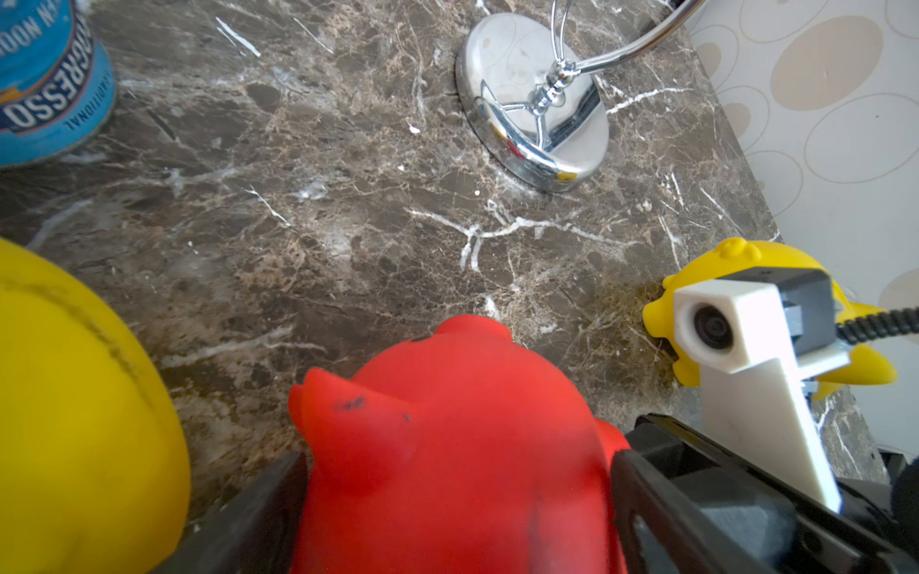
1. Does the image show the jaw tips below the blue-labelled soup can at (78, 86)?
Yes
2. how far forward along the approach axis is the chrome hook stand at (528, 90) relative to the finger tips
22.1 cm
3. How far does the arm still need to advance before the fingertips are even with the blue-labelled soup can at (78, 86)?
7.8 cm
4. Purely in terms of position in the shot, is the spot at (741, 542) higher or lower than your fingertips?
Lower
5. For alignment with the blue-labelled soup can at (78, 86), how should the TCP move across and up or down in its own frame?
14.3 cm to the left / 9.7 cm up
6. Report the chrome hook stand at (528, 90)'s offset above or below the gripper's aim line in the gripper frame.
10.2 cm up
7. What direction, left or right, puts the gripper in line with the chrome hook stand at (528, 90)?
Right
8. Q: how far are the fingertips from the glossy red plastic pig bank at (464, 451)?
1.5 cm
